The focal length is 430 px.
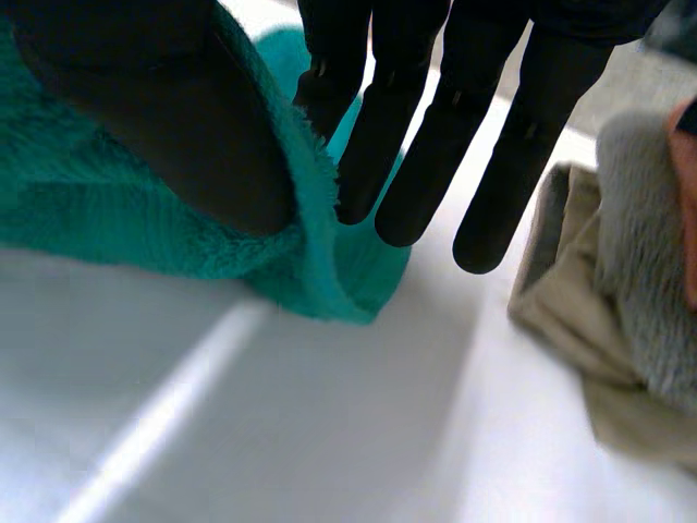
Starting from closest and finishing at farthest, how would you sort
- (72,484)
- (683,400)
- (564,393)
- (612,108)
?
(72,484) < (683,400) < (564,393) < (612,108)

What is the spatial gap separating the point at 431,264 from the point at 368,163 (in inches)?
3.88

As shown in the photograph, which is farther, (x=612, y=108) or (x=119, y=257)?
(x=612, y=108)

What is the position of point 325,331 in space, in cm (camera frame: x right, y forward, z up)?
(-0.8, 17.2, -3.0)

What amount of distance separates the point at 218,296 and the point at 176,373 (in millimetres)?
35

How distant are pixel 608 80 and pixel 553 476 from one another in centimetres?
47.7

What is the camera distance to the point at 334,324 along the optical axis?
0.176 m

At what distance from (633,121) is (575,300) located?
5.38 inches

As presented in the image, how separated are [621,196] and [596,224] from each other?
0.113 feet

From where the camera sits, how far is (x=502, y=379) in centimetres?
18.1

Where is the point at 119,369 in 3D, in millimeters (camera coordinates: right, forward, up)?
(-73, 138, -36)

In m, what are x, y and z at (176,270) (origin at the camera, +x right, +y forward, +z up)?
(-0.064, 0.164, -0.005)

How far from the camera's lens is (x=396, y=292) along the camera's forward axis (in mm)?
200

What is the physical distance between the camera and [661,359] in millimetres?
152

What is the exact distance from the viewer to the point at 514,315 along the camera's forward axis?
21.0 centimetres

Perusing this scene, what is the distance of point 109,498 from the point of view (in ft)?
0.377

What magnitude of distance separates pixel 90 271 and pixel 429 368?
137mm

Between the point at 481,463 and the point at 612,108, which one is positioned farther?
the point at 612,108

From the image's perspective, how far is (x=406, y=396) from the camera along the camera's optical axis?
16.3 centimetres

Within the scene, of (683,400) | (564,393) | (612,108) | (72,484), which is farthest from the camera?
(612,108)

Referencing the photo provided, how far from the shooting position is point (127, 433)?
4.98 inches

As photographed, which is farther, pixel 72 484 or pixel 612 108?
pixel 612 108

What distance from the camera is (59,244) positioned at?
158 millimetres
